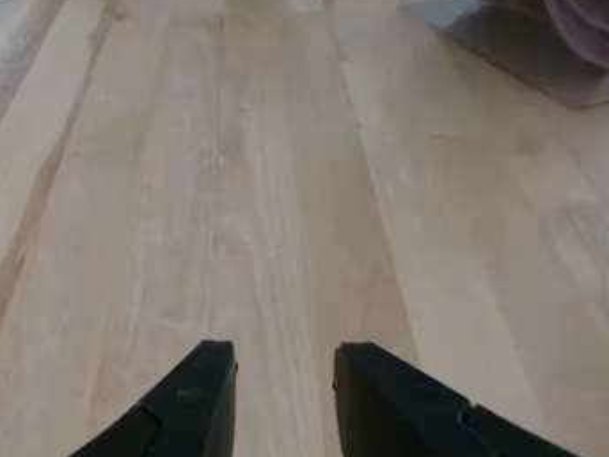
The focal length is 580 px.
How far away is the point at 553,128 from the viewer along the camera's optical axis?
1.404ft

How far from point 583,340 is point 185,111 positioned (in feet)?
0.863

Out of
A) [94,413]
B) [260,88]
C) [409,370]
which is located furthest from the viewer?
[260,88]

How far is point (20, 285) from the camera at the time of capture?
25.0 centimetres

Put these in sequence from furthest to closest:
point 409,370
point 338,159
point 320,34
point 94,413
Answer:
point 320,34
point 338,159
point 94,413
point 409,370

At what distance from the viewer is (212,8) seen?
0.510m

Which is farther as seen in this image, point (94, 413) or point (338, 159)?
point (338, 159)

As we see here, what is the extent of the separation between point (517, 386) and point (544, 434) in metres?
0.022

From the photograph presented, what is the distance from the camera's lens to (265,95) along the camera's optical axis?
410 millimetres

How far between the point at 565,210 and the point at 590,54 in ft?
0.516

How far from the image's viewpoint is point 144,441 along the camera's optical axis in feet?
0.204

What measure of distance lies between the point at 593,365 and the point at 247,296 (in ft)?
0.515

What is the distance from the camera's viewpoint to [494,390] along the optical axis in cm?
25.1

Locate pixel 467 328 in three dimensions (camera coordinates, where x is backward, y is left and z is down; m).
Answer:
(-0.275, -0.074, 0.046)

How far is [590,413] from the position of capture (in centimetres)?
25.0

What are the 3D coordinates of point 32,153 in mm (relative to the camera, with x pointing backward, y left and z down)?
(-323, 159, -44)

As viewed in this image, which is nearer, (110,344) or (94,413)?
(94,413)

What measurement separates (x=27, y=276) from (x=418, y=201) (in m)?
0.215

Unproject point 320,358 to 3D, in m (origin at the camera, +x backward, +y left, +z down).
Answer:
(-0.249, -0.006, 0.056)

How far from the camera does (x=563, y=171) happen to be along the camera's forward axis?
0.388m

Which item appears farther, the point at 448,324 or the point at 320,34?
the point at 320,34

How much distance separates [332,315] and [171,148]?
0.152m

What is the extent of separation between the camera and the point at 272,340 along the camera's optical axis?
0.251 metres
